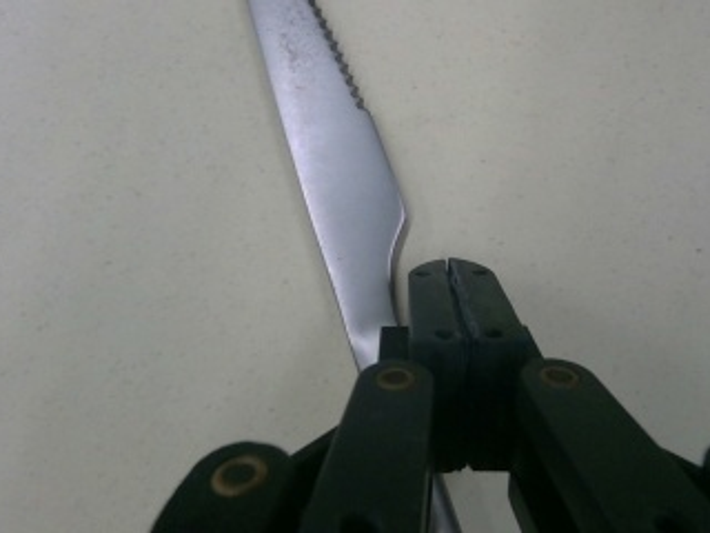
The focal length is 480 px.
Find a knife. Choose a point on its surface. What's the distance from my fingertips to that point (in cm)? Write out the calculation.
Where the fingertips would meet: pixel (449, 298), depth ≈ 11.4 cm
Knife: pixel (338, 152), depth ≈ 11.6 cm
Forward = object depth - fingertip depth = 11.6 - 11.4 = 0.2 cm
Right of the fingertips ≈ -2.6 cm
Down from the fingertips ≈ -3.5 cm
Total distance = √(forward² + right² + down²) = √(0.2² + (-2.6)² + (-3.5)²) = 4.4 cm
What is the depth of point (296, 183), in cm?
11.7
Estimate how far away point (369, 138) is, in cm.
11.7
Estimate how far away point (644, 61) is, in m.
0.121
